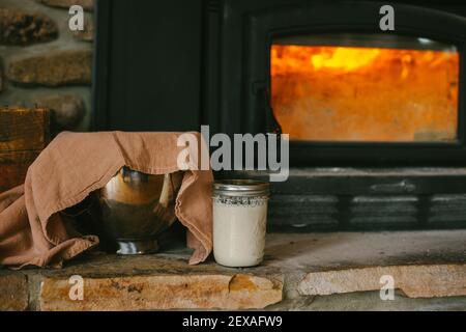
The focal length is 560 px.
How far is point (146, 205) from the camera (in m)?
1.08
